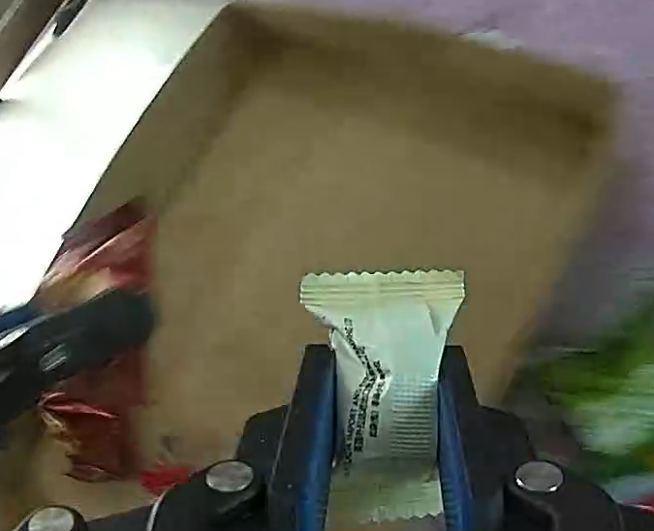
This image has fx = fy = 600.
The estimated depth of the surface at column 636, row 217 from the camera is 0.183 metres.
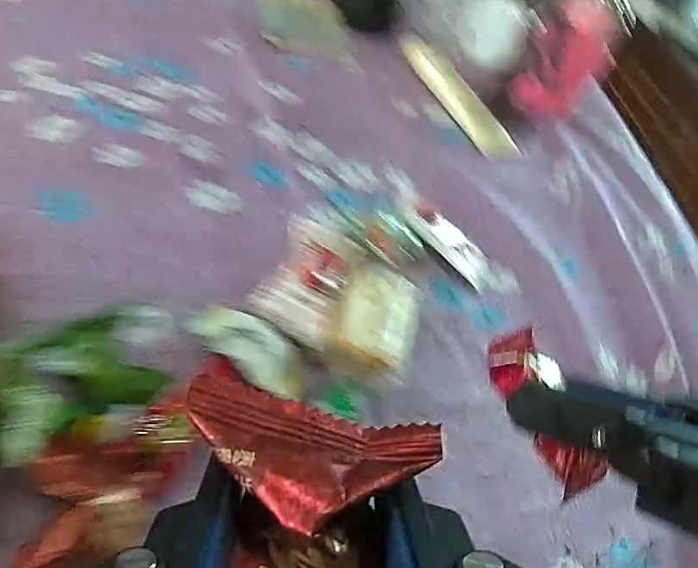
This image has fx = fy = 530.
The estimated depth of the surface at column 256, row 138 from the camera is 0.332 metres.
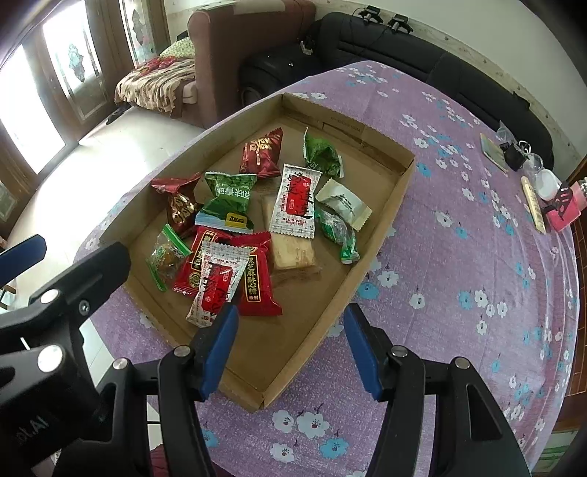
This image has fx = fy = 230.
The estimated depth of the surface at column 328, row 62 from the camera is 1.078 metres.
